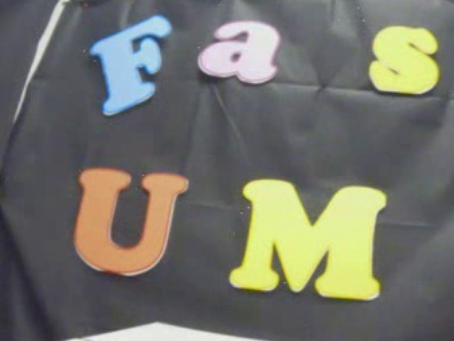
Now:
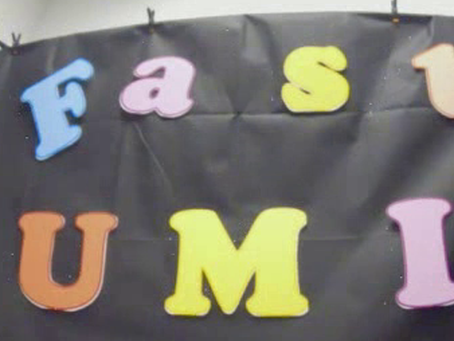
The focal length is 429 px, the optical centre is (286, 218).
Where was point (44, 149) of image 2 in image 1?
[113, 104]
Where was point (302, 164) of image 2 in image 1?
[385, 145]
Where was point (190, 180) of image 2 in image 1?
[267, 149]
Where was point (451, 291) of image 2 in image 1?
out of view
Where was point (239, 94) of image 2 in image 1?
[325, 67]
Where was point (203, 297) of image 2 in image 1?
[271, 272]
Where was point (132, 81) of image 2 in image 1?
[212, 42]
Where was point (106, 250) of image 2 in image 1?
[173, 214]
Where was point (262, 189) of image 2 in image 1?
[342, 166]
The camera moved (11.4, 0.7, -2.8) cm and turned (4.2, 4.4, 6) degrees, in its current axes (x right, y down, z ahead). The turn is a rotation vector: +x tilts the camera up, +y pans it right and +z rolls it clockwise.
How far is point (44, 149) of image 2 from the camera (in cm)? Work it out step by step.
Match in image 1: (113, 104)
Lens distortion: too large to triangulate
Depth by eye ≈ 109.2 cm
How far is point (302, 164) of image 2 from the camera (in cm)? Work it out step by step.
Match in image 1: (385, 145)
Lens distortion: too large to triangulate
Depth by eye ≈ 112.0 cm
